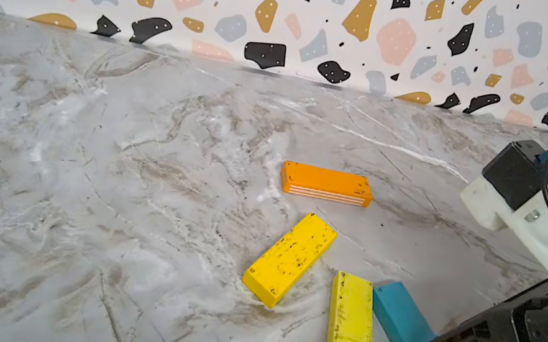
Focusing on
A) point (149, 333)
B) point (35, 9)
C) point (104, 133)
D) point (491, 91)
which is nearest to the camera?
point (149, 333)

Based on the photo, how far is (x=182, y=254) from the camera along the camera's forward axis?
309mm

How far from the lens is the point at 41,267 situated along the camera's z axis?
0.886ft

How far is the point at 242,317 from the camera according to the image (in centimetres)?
29.0

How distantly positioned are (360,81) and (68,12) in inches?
15.10

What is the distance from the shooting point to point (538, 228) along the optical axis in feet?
0.755

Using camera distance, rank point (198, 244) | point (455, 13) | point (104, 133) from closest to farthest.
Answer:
point (198, 244) → point (104, 133) → point (455, 13)

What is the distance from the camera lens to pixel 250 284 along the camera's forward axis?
30.3 cm

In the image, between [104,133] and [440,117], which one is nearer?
[104,133]

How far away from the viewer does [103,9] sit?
491 millimetres

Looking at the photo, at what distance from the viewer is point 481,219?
25.1 centimetres

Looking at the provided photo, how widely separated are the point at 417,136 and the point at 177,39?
0.320 m

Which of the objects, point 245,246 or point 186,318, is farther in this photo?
point 245,246

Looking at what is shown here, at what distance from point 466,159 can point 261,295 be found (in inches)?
13.64

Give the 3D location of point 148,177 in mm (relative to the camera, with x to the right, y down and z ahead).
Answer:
(-107, 6, 351)

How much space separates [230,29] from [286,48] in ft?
0.253

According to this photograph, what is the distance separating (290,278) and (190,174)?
12.7 cm

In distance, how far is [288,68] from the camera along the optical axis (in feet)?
1.889

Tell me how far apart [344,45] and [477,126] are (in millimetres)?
216

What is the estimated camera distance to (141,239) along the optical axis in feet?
1.012

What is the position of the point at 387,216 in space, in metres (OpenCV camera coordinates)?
(0.109, 0.043, 0.408)

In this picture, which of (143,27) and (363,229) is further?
(143,27)

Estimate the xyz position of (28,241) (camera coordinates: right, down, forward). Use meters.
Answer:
(-0.169, 0.046, 0.280)
